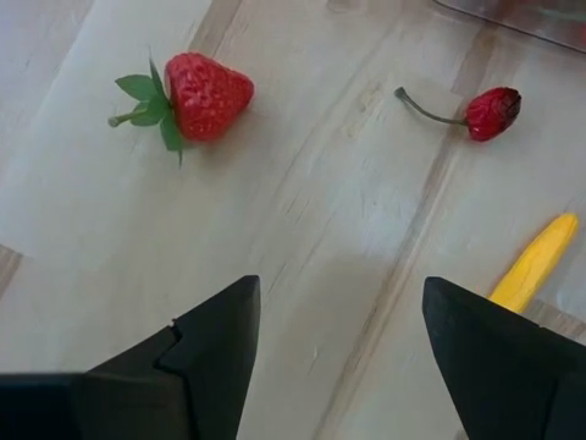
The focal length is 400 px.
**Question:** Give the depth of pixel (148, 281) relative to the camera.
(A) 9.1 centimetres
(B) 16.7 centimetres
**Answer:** B

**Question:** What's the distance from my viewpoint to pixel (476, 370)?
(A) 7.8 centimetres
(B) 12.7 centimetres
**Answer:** A

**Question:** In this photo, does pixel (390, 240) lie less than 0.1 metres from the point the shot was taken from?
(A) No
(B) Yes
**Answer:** A

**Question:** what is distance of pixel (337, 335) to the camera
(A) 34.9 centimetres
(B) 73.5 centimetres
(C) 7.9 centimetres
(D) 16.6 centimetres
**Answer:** D

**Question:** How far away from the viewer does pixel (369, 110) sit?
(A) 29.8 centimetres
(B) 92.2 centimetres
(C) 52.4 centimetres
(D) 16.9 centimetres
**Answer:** D

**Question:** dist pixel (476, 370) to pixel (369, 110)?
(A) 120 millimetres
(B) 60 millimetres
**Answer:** A

